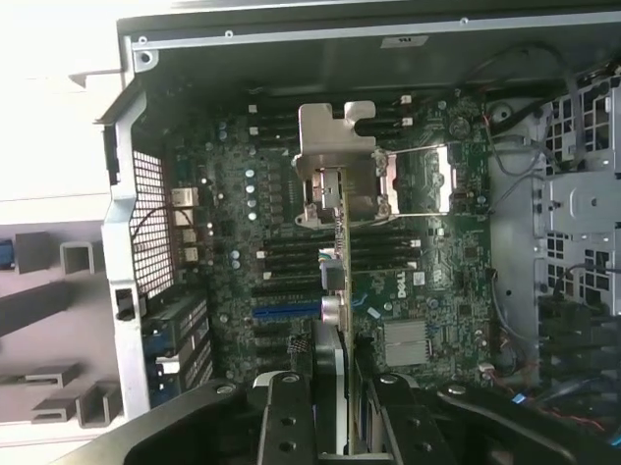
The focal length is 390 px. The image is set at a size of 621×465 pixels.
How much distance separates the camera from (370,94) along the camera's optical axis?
37.0cm

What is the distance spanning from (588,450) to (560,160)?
0.36 m

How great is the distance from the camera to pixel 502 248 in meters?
0.40

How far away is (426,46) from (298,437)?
275 mm

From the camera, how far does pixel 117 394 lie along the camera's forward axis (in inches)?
14.98

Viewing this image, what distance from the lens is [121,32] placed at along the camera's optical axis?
0.724 ft

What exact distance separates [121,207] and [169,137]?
12.4 centimetres

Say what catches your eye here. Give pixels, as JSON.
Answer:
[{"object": "gpu", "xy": [342, 281]}]

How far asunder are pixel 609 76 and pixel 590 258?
0.16 m

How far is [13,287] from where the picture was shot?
39.3 cm

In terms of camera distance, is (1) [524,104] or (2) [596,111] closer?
(2) [596,111]

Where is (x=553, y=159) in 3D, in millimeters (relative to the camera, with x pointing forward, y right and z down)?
(369, 234, -70)

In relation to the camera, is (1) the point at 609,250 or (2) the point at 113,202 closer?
(2) the point at 113,202

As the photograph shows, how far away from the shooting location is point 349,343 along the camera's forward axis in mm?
140

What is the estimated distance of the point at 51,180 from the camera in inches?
15.46

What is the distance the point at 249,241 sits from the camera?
0.38 m

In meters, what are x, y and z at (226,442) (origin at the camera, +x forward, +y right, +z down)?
(0.097, -0.021, 0.054)

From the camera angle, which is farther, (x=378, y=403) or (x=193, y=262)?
(x=193, y=262)
